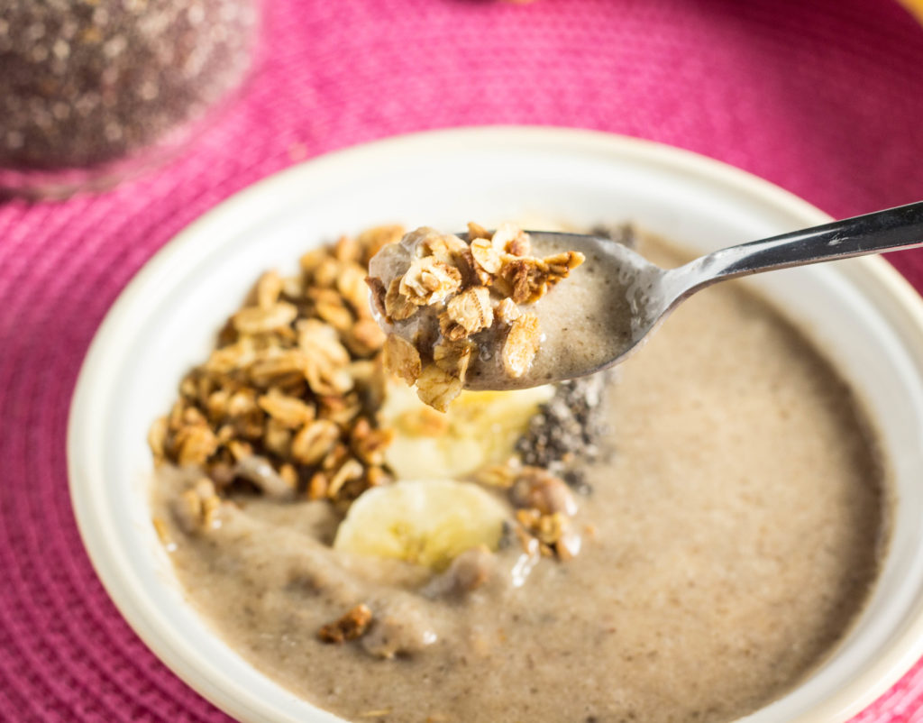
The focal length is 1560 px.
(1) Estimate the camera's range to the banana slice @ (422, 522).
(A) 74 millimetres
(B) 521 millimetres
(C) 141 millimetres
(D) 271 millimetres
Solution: (D)
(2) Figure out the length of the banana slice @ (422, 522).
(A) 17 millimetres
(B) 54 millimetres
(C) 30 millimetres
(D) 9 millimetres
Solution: (C)
